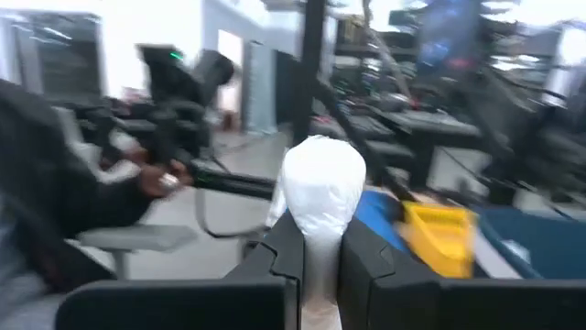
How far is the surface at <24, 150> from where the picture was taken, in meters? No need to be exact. 0.45
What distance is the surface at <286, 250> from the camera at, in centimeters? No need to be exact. 7
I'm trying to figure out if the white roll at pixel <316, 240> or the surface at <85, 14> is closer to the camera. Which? white roll at pixel <316, 240>
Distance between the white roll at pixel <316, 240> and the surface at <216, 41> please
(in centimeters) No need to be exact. 469
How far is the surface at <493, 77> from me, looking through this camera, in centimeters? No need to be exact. 56
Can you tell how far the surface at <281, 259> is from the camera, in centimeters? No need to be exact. 6
